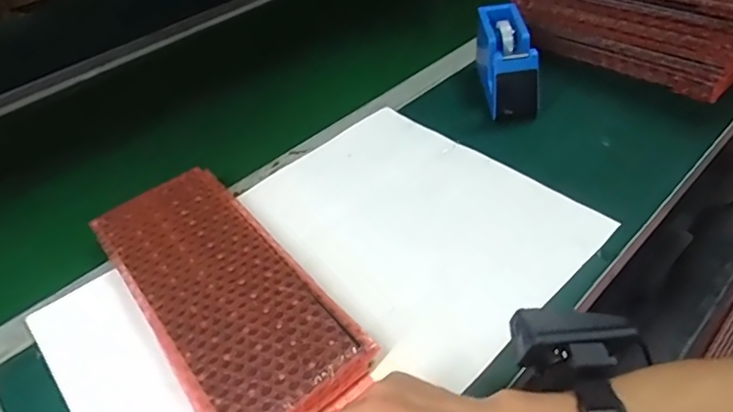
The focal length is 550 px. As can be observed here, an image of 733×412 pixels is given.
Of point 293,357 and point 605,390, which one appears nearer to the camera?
point 605,390

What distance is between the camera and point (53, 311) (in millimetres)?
479

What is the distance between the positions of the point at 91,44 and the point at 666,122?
1.430 metres

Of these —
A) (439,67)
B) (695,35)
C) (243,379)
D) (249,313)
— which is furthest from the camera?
(439,67)

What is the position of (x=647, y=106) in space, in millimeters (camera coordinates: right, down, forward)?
(296, -104, 547)

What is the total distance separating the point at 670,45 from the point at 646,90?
0.170 feet

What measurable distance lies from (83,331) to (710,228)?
1.333 meters

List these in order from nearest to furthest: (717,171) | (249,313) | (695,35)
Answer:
(249,313) → (695,35) → (717,171)

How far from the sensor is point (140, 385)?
0.420m

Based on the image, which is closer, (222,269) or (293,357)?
(293,357)

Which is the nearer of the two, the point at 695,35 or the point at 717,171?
the point at 695,35

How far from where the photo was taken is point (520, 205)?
1.642 feet

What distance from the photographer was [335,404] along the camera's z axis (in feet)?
1.217

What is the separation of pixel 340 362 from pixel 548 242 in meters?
0.227

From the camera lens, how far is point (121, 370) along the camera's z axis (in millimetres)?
432

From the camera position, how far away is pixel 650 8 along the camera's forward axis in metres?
0.538

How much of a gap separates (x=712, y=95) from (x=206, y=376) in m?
0.534

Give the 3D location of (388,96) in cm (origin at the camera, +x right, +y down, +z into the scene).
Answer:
(3.0, -14.0, 69.7)

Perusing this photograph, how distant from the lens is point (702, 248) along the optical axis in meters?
1.283

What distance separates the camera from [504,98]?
555 mm

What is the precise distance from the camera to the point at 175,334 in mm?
414

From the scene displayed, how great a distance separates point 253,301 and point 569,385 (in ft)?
0.749

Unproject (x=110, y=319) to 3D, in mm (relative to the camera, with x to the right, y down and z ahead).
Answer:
(-200, 89, 470)
